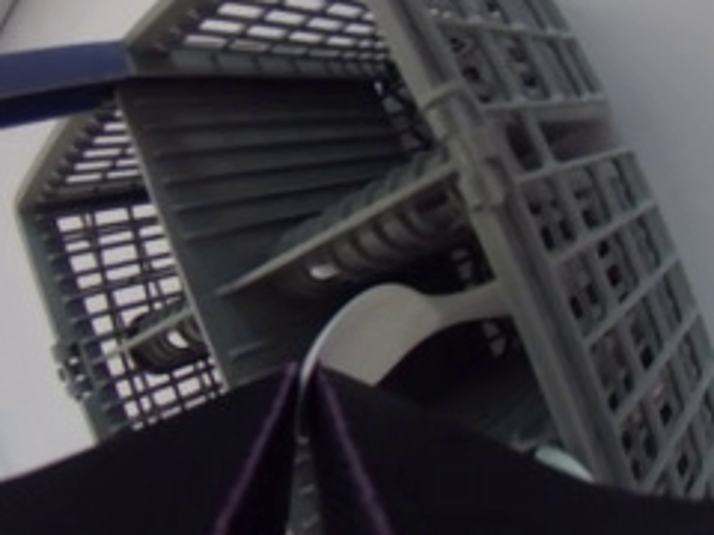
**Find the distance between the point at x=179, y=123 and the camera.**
158 millimetres

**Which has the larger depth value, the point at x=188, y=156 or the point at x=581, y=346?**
the point at x=188, y=156

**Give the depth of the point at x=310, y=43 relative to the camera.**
180 millimetres

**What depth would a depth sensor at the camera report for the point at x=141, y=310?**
216 millimetres

